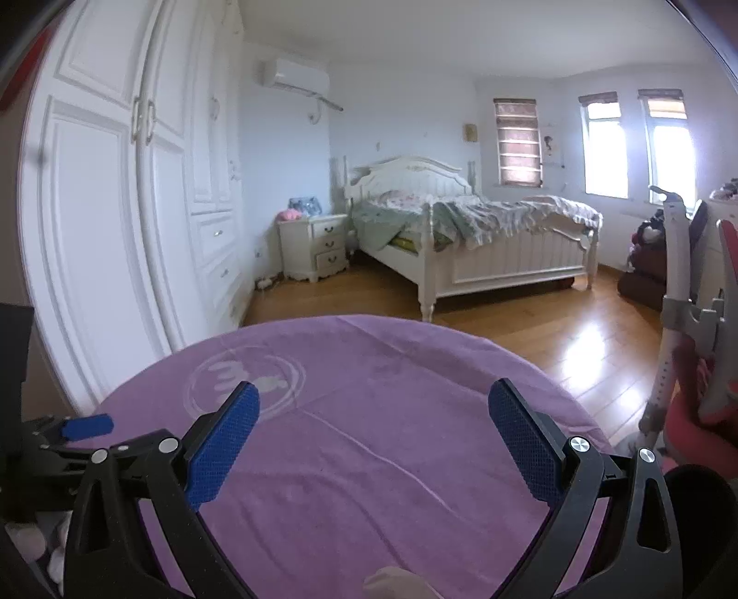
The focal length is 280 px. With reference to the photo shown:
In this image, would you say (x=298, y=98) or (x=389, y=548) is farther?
(x=298, y=98)

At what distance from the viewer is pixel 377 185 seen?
3286mm

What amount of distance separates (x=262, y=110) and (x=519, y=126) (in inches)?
135.96

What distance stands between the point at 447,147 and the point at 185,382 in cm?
409.5

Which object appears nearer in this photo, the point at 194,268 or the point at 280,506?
the point at 280,506

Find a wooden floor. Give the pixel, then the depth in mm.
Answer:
[554, 341], 1376 mm

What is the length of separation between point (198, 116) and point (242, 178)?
49.72 inches

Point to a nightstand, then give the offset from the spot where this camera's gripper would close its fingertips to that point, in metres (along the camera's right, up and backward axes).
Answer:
(318, 249), offset (-0.487, 0.577, -2.485)

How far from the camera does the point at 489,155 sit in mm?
3514

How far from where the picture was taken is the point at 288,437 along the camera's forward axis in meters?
0.23

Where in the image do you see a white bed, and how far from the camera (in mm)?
(485,240), 1571 mm

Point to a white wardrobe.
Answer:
[116, 221]

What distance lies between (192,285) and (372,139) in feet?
10.11

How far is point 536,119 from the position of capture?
9.707 feet

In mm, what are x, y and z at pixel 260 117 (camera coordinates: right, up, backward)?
(-1065, 1828, -2163)

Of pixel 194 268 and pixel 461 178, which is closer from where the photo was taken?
pixel 194 268

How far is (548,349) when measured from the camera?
4.316 ft

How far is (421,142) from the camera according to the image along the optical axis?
3.31 metres

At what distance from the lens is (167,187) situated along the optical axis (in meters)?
0.69

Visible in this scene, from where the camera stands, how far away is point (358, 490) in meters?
0.17

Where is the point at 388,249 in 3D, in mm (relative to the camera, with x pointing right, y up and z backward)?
(135, 455, -2208)
